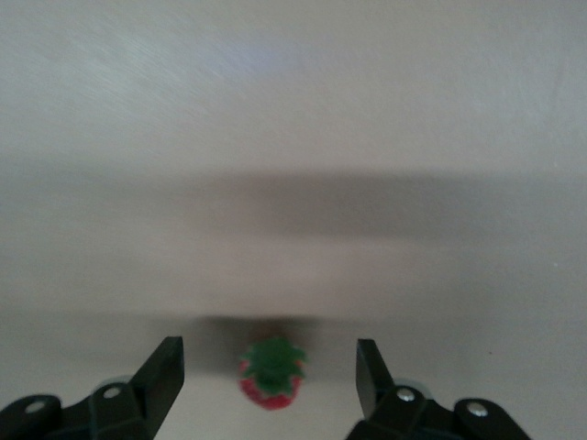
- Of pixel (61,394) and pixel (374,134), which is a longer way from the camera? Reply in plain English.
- As for pixel (61,394) and pixel (374,134), the farther away is pixel (61,394).
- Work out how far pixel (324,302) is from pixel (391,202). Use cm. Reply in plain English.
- The distance separating pixel (324,302) and pixel (391,202) is roughly 5.9 cm.
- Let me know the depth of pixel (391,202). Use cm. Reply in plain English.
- From the viewpoint of this photo, pixel (391,202) is 16.7 cm away.
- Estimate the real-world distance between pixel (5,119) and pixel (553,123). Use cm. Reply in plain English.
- A straight line from pixel (5,119) to pixel (553,123) would be 24.4 cm long.
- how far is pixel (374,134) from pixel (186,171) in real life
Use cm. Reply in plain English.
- distance from pixel (186,171) to pixel (374,134) is roughly 8.7 cm
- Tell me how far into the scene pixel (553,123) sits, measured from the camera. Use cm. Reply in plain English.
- The distance between the lens and pixel (553,123) is 16.2 cm.
